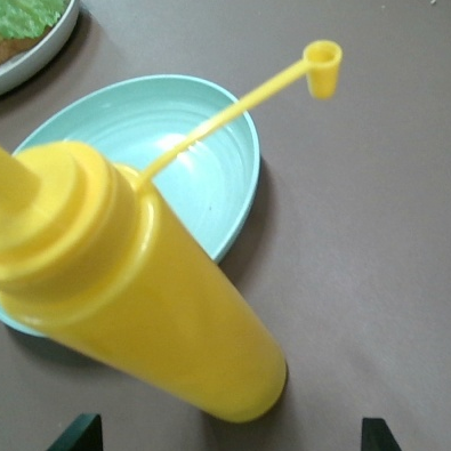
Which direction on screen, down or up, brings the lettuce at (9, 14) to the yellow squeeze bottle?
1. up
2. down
2.
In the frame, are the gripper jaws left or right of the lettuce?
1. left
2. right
2.
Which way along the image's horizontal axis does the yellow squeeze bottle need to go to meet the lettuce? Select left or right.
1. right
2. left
2.
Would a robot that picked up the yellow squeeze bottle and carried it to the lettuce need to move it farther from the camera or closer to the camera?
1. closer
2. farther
2.
